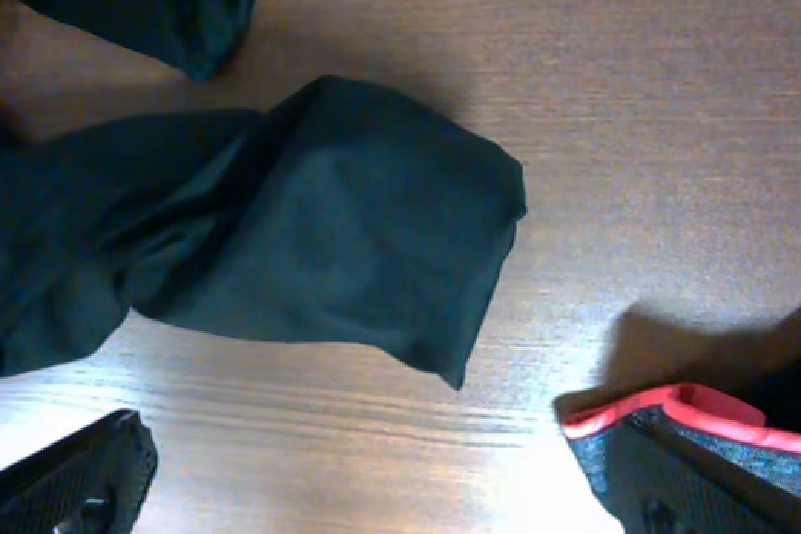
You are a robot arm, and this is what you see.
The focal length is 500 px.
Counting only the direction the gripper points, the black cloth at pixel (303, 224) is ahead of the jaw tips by 15.4 centimeters.
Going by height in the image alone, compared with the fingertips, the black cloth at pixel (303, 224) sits higher.
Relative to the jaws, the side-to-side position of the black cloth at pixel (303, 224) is 3.8 centimeters to the left.
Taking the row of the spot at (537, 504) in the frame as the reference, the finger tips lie above it.
